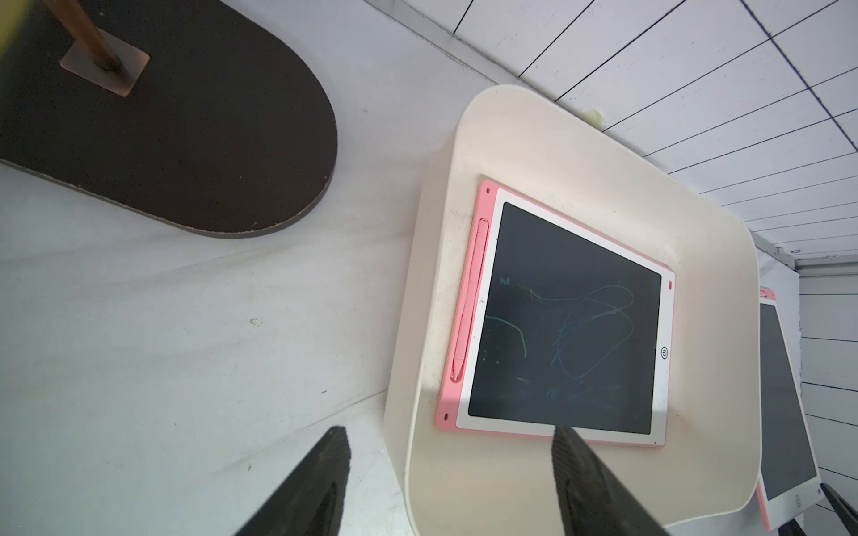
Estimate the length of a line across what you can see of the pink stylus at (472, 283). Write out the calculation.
Real span ~ 12.1 cm
Opposite edges: (455, 381), (485, 219)
Span in pixels = sqrt((485 - 455)**2 + (381 - 219)**2) = 165 px
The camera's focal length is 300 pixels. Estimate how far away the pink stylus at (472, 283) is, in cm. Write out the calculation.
Depth = focal length * real span / span in pixels = 300 * 12.1 / 165 = 22.0 cm
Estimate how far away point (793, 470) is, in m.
0.450
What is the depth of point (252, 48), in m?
0.177
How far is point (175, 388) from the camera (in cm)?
16.4
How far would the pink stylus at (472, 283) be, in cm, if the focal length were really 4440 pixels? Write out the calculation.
Depth = focal length * real span / span in pixels = 4440 * 12.1 / 165 = 325.6 cm
